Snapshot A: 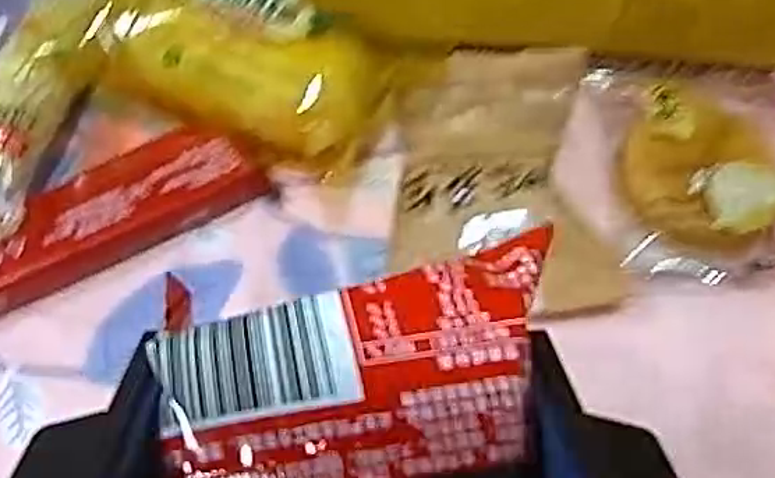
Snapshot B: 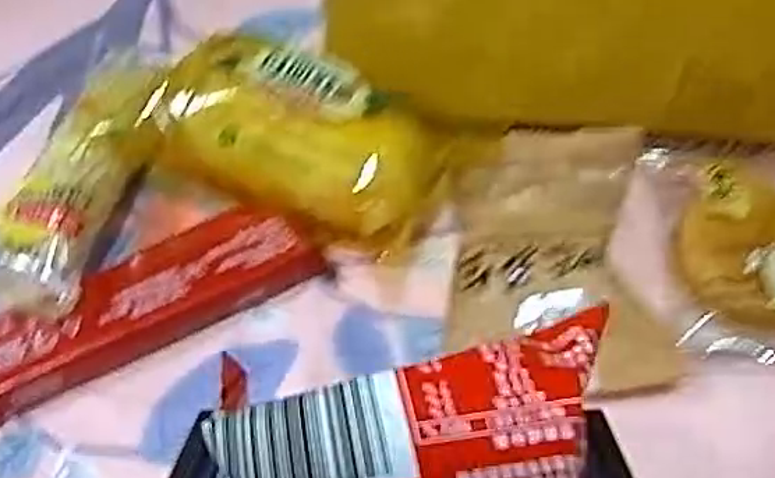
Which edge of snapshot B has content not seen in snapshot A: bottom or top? top
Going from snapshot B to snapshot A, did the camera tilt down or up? down
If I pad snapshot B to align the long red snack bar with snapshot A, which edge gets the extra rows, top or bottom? bottom
